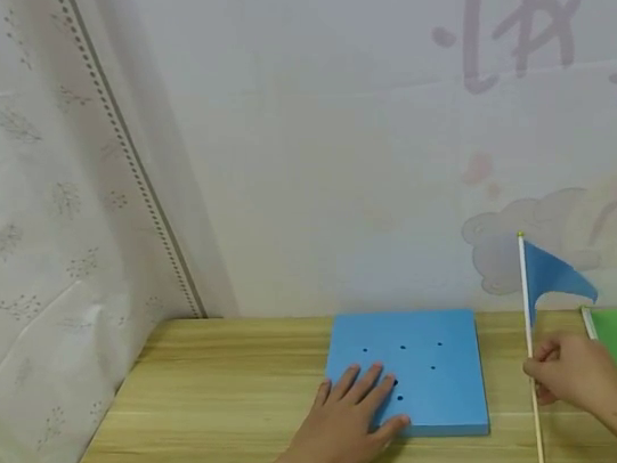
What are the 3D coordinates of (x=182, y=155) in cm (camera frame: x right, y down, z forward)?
(-14.5, -9.7, 65.0)

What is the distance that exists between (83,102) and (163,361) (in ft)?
1.316

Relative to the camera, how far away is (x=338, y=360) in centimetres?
69.2

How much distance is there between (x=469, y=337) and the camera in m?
0.691

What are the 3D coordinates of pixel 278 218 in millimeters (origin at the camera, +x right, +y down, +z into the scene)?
(-36, -17, 682)

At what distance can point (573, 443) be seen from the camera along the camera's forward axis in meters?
0.561

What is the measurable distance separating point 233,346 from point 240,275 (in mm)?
119

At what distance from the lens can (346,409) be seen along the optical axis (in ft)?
1.867

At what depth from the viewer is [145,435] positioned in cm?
67.7

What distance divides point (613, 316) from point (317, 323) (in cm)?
42.8

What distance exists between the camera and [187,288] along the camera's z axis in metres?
0.823

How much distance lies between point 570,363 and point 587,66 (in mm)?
335

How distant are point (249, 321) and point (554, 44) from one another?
1.904 ft

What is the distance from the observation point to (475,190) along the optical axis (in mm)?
614

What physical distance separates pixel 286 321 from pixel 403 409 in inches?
10.34

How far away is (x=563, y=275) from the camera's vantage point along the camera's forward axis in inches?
25.81

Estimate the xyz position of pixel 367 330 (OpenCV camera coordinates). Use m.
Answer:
(0.083, 0.154, 0.729)

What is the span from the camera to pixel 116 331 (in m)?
0.735
